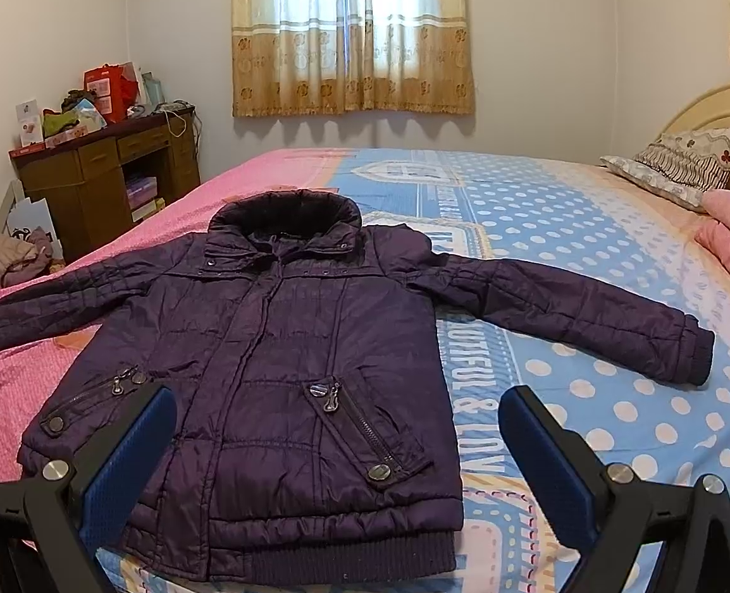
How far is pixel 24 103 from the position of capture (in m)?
1.145

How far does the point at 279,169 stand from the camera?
1.151m

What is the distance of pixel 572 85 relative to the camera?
5.779 feet

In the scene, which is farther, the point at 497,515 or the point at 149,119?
the point at 149,119

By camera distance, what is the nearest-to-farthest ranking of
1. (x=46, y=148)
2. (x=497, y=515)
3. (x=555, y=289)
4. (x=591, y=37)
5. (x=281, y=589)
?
(x=281, y=589) → (x=497, y=515) → (x=555, y=289) → (x=46, y=148) → (x=591, y=37)

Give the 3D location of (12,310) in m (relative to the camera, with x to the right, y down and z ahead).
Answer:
(-0.517, 0.030, 0.398)

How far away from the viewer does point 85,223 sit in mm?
1433

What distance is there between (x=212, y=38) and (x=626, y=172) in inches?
92.17

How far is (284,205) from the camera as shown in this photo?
0.633 m

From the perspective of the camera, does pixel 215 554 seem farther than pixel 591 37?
No

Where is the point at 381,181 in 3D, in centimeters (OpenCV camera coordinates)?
(4.7, -30.6, 101.1)

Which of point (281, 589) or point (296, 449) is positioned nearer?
point (281, 589)

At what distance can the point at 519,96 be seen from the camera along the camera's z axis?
185.9 cm

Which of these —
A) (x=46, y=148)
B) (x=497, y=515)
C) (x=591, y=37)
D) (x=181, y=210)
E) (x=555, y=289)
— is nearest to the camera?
(x=497, y=515)

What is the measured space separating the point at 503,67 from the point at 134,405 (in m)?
2.296

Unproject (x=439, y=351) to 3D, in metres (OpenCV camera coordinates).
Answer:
(0.082, 0.061, 0.423)

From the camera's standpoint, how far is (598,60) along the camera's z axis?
5.419 feet

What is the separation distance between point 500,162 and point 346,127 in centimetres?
113.6

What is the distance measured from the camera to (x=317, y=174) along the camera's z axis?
109.4 cm

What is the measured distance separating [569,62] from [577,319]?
2063 millimetres

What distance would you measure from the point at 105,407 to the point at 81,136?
163.7 cm

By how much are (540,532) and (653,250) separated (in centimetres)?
71.5

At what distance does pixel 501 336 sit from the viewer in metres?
0.444
